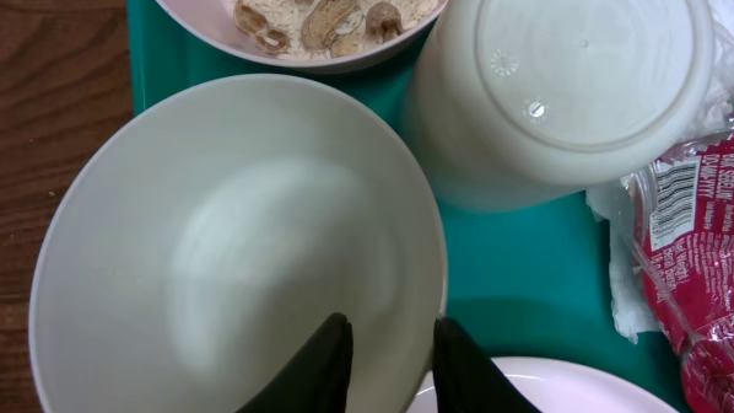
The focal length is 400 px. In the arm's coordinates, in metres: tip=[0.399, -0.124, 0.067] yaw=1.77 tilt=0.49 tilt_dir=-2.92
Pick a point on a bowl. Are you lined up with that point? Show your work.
Bowl: at (247, 223)
Spot straight below the gripper: (392, 300)
Gap right in the picture ≈ -0.052 m
Gap up in the picture ≈ 0.024 m
Picture right, in the arm's axes = (cos(yaw), sin(yaw)) = (cos(1.77), sin(1.77)) = (-0.198, 0.980)
Picture up, in the arm's axes = (-sin(yaw), cos(yaw)) = (-0.980, -0.198)
Move = gap right × picture right + gap up × picture up = -0.052 × (-0.198, 0.980) + 0.024 × (-0.980, -0.198) = (-0.013, -0.056) m
Goal = tip + move = (0.399, -0.124) + (-0.013, -0.056) = (0.386, -0.180) m
Length of the move = √((-0.013)² + (-0.056)²) = 0.057 m
Lined up (within 0.02 m)? 0.057 ≥ 0.02, so no
